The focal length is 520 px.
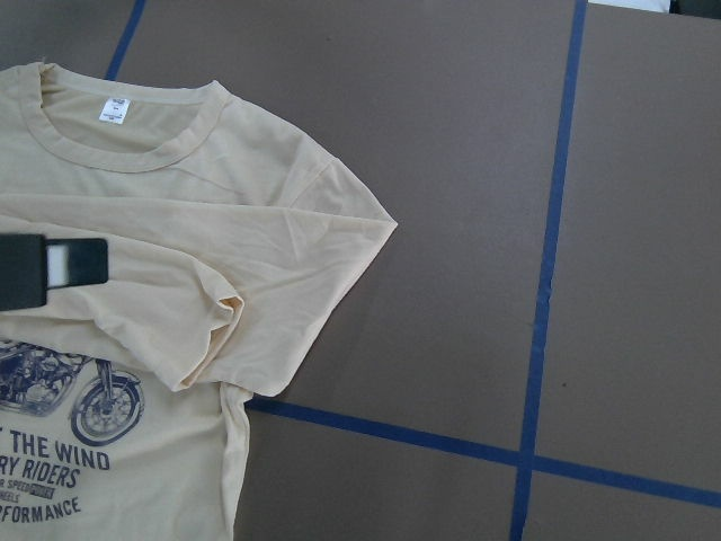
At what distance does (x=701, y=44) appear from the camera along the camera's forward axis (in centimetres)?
44.9

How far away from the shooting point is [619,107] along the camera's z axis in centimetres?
43.4

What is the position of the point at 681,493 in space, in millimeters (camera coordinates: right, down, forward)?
(213, 150, 346)

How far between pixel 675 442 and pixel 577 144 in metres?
0.234

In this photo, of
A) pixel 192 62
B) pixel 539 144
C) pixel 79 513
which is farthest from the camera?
pixel 192 62

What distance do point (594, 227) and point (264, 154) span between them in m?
0.272

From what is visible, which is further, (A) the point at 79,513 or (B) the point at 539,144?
(B) the point at 539,144

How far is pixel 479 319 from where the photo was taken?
1.272 ft

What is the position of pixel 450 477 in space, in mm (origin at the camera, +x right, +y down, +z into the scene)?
(60, 143, 356)

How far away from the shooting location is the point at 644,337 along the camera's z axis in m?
0.378

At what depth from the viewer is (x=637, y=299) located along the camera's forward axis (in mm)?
387

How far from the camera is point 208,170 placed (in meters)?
0.435

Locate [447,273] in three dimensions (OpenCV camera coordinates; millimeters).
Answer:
(66, 3, 400)

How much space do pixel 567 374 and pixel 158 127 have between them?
385 mm

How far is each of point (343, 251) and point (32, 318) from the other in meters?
0.246

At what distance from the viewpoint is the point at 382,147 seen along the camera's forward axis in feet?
1.425

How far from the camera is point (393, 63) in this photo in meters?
0.457

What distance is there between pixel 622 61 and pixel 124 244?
0.444 meters

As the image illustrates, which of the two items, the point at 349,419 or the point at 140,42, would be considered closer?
the point at 349,419

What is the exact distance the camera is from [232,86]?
459mm

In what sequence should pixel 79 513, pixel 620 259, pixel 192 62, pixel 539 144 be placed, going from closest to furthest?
pixel 79 513 → pixel 620 259 → pixel 539 144 → pixel 192 62

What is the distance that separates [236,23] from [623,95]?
13.67 inches

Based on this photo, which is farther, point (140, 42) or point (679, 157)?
point (140, 42)
